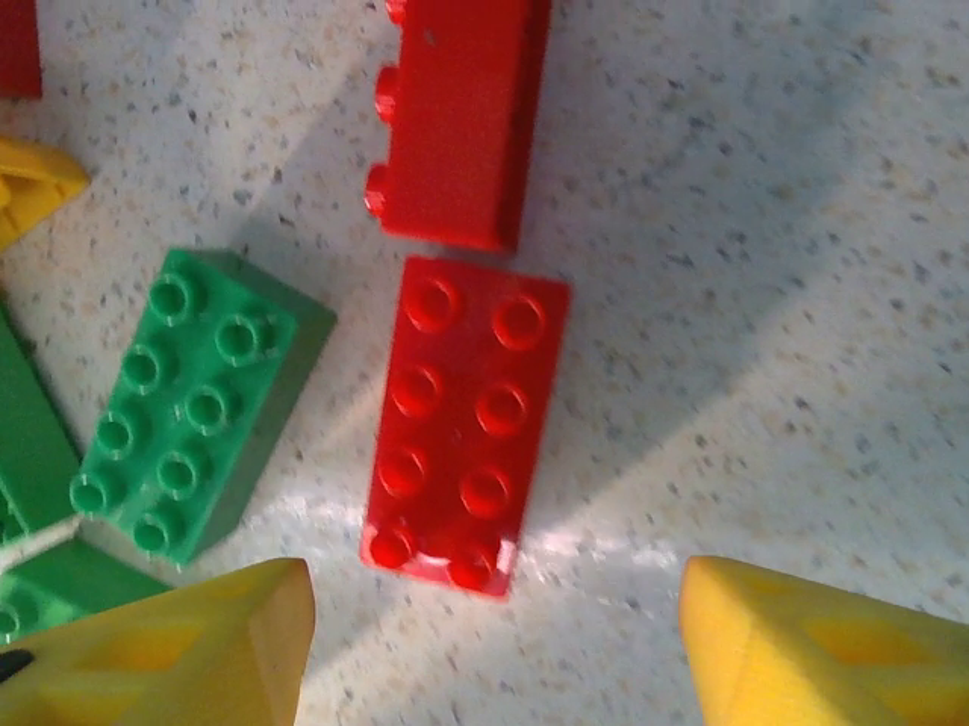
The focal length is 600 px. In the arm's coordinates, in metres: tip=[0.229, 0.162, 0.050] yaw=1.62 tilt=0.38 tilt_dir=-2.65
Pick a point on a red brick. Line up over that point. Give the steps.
Red brick: at (462, 424)
Spot straight below the gripper: (512, 539)
Gap right in the image ≈ -0.009 m
Gap up in the image ≈ 0.022 m
Image right, in the arm's axes = (cos(yaw), sin(yaw)) = (cos(1.62), sin(1.62)) = (-0.049, 0.999)
Image up, in the arm's axes = (-sin(yaw), cos(yaw)) = (-0.999, -0.049)
Move = gap right · image right + gap up · image up = -0.009 · (-0.049, 0.999) + 0.022 · (-0.999, -0.049) = (-0.022, -0.010) m
Goal = tip + move = (0.229, 0.162) + (-0.022, -0.010) = (0.207, 0.152) m
Length of the move = √((-0.022)² + (-0.010)²) = 0.024 m
Lined up to begin with (within 0.02 m)? 0.024 ≥ 0.02, so no
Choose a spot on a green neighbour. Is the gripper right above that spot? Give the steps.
Green neighbour: at (197, 401)
Spot straight below the gripper: (512, 539)
Gap right in the image ≈ -0.063 m
Gap up in the image ≈ 0.026 m
Image right, in the arm's axes = (cos(yaw), sin(yaw)) = (cos(1.62), sin(1.62)) = (-0.049, 0.999)
Image up, in the arm's axes = (-sin(yaw), cos(yaw)) = (-0.999, -0.049)
Move = gap right · image right + gap up · image up = -0.063 · (-0.049, 0.999) + 0.026 · (-0.999, -0.049) = (-0.023, -0.064) m
Goal = tip + move = (0.229, 0.162) + (-0.023, -0.064) = (0.206, 0.098) m
Length of the move = √((-0.023)² + (-0.064)²) = 0.068 m
Lined up (within 0.02 m)? 0.068 ≥ 0.02, so no
